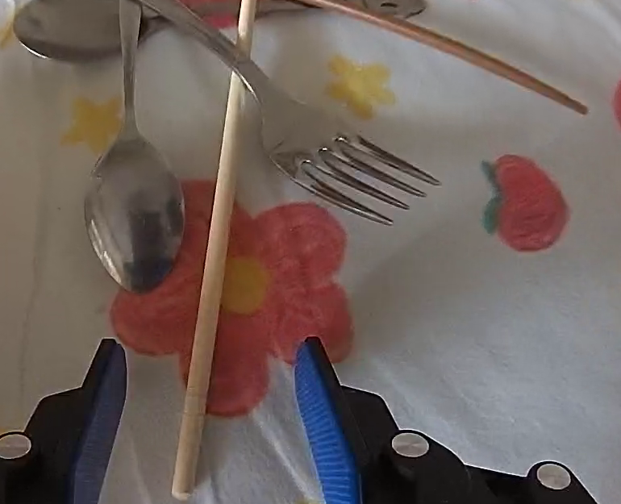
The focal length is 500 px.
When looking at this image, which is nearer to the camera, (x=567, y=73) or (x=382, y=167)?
(x=382, y=167)

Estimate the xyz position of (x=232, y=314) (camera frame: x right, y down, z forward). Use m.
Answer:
(-0.021, 0.017, 0.135)

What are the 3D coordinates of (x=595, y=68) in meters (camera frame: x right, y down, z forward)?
(0.134, -0.079, 0.188)

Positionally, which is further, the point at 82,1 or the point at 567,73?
the point at 567,73

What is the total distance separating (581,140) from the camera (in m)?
0.171

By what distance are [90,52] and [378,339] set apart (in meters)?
0.137

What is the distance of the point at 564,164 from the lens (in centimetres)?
16.6

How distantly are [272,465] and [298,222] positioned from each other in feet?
0.229

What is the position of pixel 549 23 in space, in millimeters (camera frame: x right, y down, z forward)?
(116, -101, 194)

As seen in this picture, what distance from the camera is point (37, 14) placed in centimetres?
15.1

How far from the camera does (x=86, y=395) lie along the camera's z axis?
0.089 meters

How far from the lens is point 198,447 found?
122 millimetres

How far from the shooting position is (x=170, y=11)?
174mm

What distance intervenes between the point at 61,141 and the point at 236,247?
72mm

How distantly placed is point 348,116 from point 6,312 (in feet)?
0.415

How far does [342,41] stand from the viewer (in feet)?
0.576

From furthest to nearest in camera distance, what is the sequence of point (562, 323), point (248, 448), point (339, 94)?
point (339, 94) → point (562, 323) → point (248, 448)

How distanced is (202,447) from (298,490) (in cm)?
2.8

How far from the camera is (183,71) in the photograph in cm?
16.4

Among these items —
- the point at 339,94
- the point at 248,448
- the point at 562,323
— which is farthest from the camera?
the point at 339,94

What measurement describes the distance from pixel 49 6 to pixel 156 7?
43mm

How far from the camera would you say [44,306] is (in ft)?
0.426
